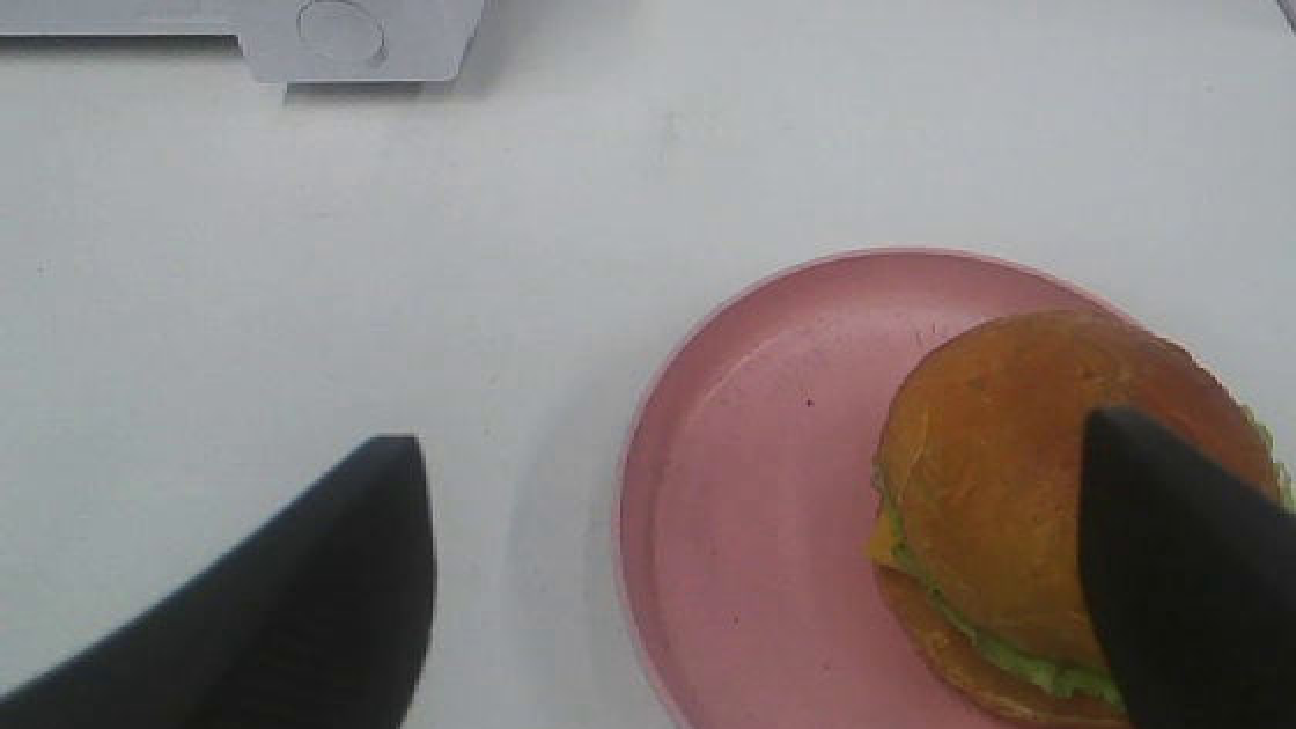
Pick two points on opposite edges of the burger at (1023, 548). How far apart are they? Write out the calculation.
Actual size: about 11.6 cm
Edges: (935, 672), (1169, 344)
Size in the image = sqrt((1169 - 935)^2 + (672 - 344)^2) = 403 px
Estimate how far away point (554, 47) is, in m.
0.569
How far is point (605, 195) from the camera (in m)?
0.499
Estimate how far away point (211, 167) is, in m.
0.510
